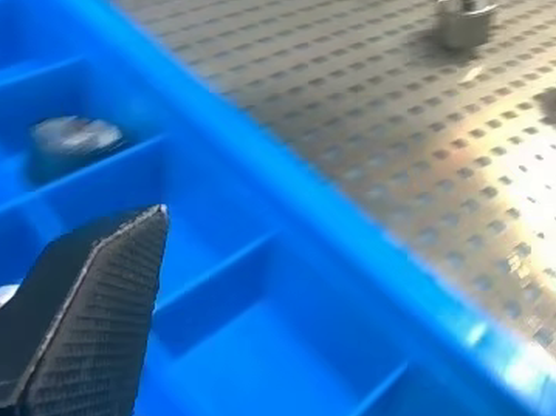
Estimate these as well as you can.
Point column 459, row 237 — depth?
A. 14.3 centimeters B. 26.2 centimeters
B
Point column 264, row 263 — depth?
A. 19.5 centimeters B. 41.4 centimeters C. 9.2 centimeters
A
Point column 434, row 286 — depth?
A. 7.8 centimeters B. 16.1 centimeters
B
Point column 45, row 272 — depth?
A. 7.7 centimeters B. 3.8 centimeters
A
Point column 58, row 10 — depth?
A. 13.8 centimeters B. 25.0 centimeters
B
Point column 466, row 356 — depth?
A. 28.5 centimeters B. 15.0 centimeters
B
